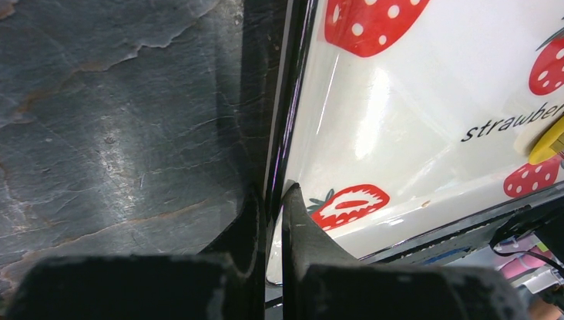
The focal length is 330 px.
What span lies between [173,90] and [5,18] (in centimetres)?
3.9

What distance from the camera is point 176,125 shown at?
10.4 cm

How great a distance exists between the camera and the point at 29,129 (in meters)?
0.086

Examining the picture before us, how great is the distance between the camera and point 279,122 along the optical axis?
11.8 cm

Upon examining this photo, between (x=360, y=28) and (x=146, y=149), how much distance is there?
78mm

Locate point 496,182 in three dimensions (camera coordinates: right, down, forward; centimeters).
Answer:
(17.8, 1.9, 27.7)

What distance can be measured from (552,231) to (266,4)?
0.554 m

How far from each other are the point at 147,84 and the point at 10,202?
0.195ft

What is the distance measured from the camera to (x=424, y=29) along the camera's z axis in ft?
0.370

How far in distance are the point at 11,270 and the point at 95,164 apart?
0.065 m

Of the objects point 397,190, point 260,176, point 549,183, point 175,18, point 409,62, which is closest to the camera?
point 175,18

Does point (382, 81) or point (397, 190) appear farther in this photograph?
point (397, 190)

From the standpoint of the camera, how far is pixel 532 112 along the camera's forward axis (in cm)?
19.7

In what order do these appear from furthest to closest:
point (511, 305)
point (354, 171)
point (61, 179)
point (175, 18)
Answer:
point (354, 171) > point (61, 179) > point (175, 18) > point (511, 305)

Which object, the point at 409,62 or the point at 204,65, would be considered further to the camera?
the point at 409,62

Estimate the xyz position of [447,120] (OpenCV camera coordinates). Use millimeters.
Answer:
(83, -20, 167)

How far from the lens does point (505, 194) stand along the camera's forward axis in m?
0.314

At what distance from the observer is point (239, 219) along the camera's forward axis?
103 mm

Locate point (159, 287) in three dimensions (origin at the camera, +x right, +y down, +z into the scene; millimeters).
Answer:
(-12, 12, 32)

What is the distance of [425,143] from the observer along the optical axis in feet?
0.579

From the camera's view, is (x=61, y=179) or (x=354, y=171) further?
(x=354, y=171)

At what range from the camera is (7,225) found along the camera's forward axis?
0.109m

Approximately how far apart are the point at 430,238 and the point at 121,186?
1.003 ft
